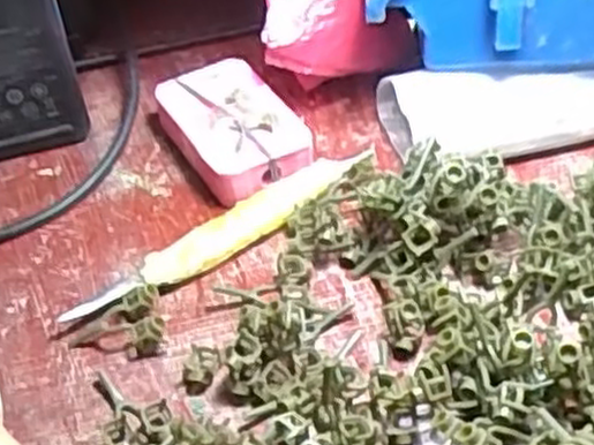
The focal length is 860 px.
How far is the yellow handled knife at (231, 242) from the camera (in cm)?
34.5
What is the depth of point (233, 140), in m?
0.364
